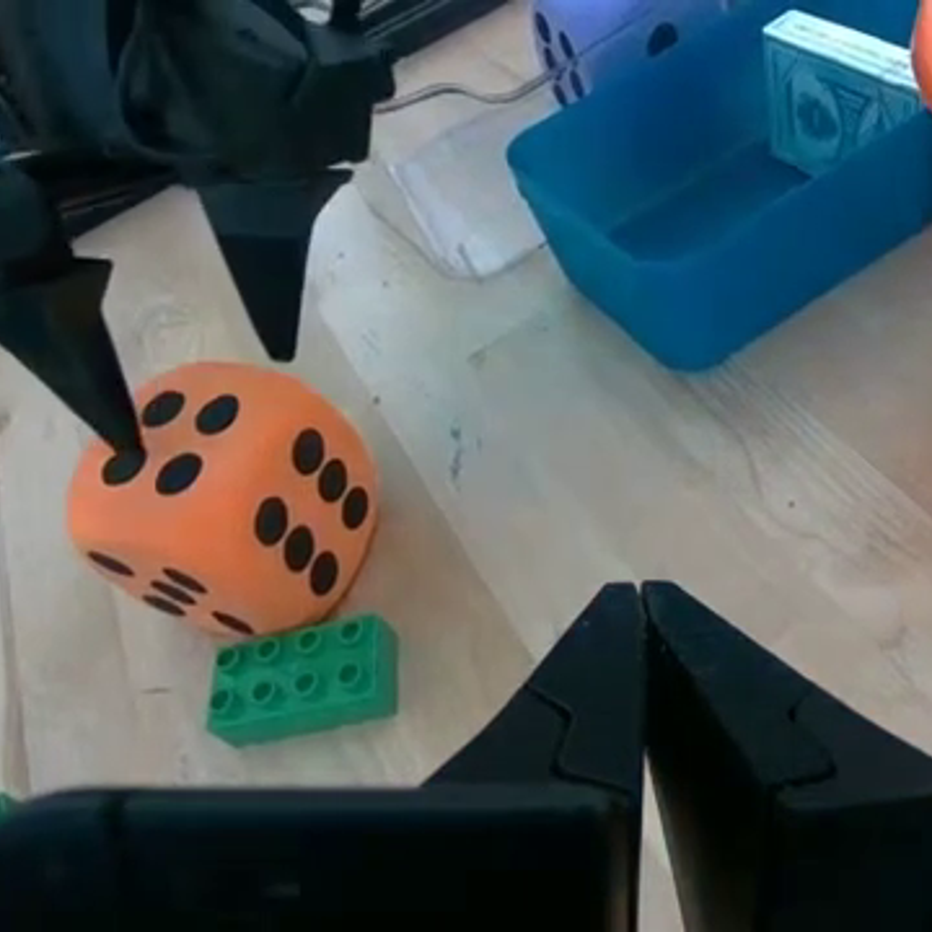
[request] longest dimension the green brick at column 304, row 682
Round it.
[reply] 0.07 metres
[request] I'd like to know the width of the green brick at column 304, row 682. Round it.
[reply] 0.03 metres
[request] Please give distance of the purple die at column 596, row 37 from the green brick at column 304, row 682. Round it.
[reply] 0.32 metres
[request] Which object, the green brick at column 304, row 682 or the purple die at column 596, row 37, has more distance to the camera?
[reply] the purple die
